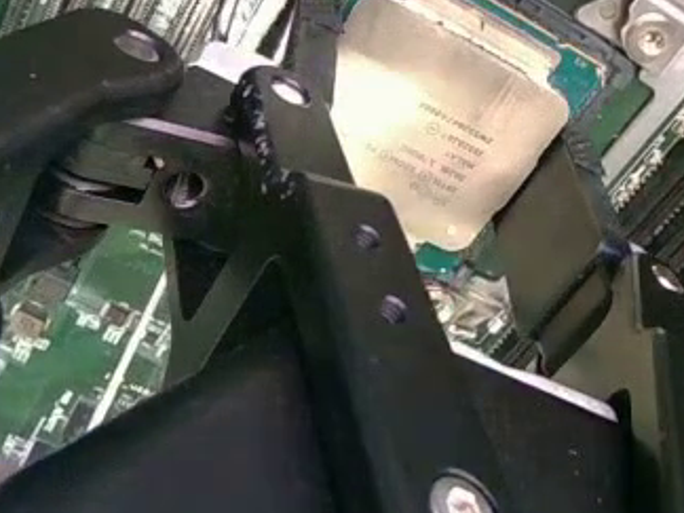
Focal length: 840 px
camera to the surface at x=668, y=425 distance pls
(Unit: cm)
~8.9 cm
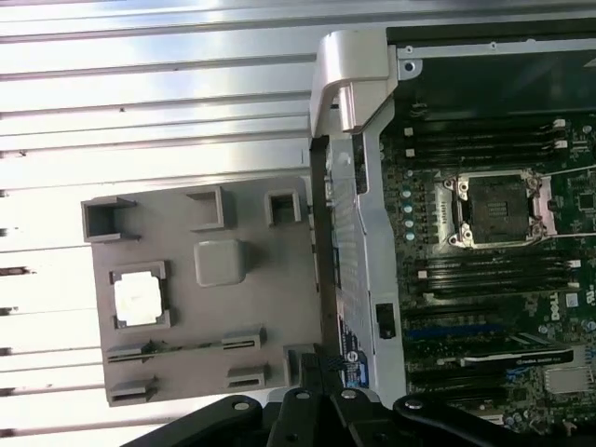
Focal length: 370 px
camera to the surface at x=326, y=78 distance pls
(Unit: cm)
~21.9 cm
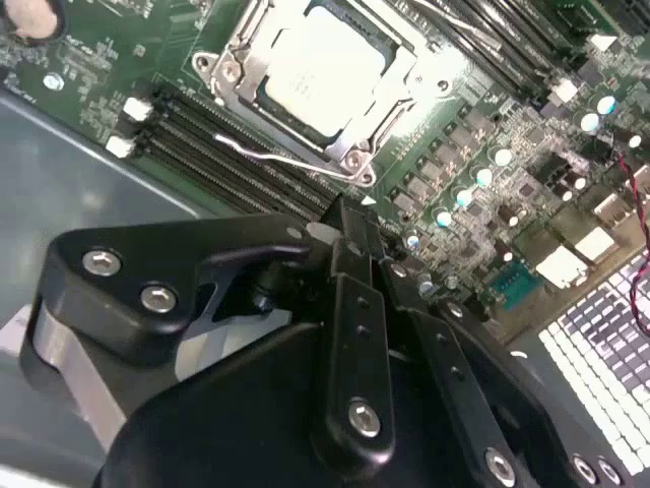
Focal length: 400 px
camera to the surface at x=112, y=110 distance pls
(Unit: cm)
~19.0 cm
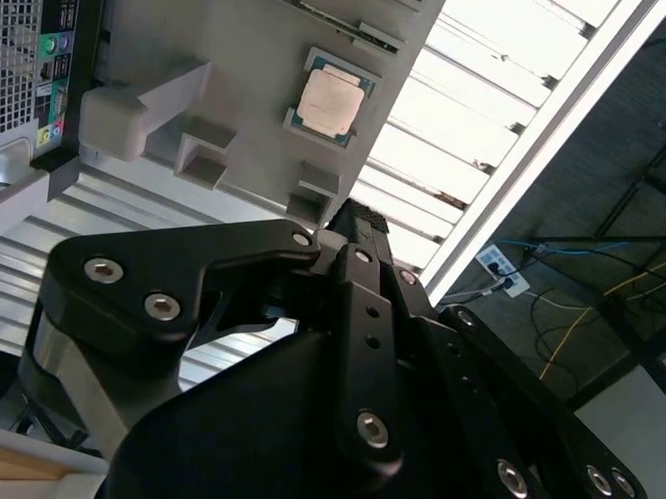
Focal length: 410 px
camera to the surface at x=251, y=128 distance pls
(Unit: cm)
~33.9 cm
